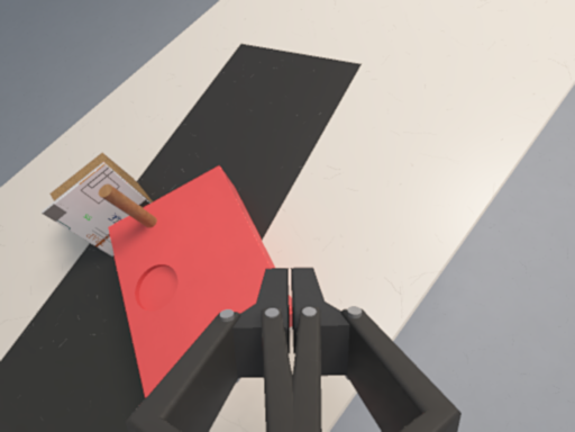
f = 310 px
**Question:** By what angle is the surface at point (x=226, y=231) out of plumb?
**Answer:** Approximately 90 degrees.

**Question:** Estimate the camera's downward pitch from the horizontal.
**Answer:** Approximately 62 degrees.

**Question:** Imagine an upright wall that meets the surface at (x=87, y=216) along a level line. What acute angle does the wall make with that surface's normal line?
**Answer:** Approximately 75 degrees.

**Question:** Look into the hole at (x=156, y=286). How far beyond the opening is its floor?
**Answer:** Approximately 0.006 meters.

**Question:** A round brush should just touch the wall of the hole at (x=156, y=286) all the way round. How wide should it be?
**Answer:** Approximately 0.043 meters.

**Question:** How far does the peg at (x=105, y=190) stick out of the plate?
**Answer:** Approximately 0.065 meters.

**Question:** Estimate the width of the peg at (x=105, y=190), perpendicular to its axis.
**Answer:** Approximately 0.013 meters.

